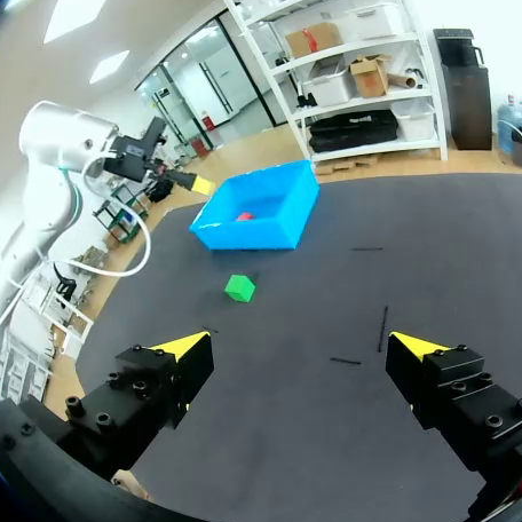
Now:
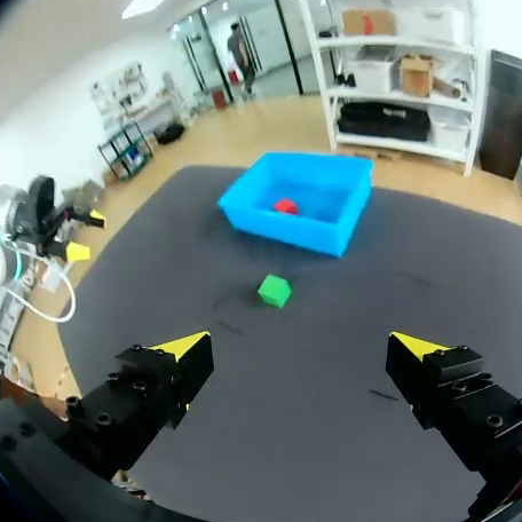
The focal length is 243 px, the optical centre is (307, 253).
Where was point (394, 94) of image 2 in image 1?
[354, 101]
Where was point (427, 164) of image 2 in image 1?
[404, 159]
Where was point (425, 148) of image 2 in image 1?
[397, 144]
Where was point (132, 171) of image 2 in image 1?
[130, 232]
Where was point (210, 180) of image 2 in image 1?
[188, 216]
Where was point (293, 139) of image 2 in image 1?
hidden
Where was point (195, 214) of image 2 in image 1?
[178, 246]
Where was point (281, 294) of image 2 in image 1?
[244, 289]
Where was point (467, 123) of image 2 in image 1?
[430, 108]
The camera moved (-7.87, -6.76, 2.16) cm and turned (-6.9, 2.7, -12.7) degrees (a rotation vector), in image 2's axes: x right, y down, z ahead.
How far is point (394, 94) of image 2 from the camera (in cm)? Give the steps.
Same point in image 1: (354, 101)
Lens distortion: too large to triangulate
Depth ≈ 125.4 cm
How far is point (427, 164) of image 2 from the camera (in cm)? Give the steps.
Same point in image 1: (404, 159)
Lens distortion: too large to triangulate
Depth ≈ 158.5 cm
